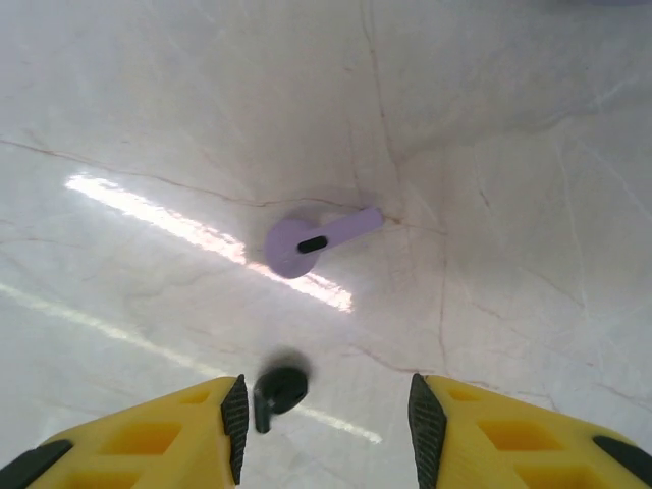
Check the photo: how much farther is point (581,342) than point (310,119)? 2.4 cm.
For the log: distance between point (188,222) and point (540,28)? 9.9 cm.
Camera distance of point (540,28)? 8.7 cm.
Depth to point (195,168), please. 10.6 cm.
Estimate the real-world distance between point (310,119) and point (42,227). 8.6 cm.
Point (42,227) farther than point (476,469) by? 6.2 cm.
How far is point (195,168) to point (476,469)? 9.1 cm.
